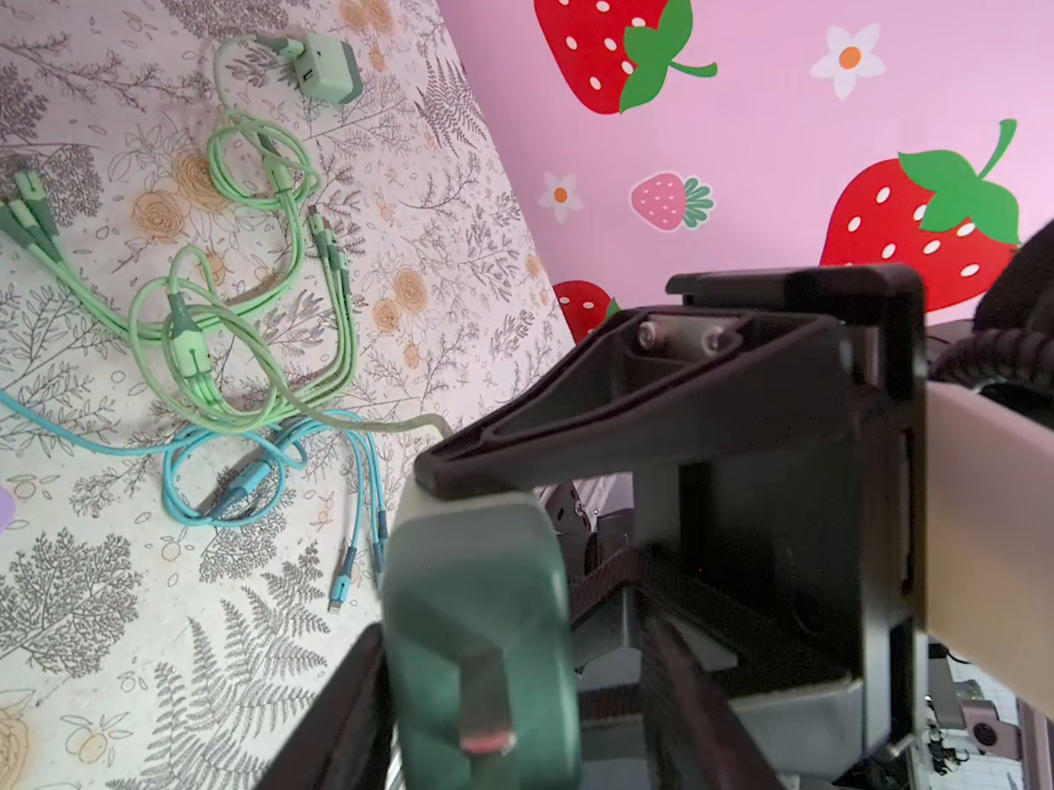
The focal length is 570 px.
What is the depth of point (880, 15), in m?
0.536
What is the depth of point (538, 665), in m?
0.081
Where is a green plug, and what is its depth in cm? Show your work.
Location: (482, 611)
Endpoints: (387, 653), (570, 638)
Apparent size = √((570 - 387)² + (653 - 638)²) = 184 px
Actual size ≈ 2.6 cm
Depth = focal length · actual size / apparent size = 570 · 2.6 / 184 = 8.1 cm
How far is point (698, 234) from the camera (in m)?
0.687
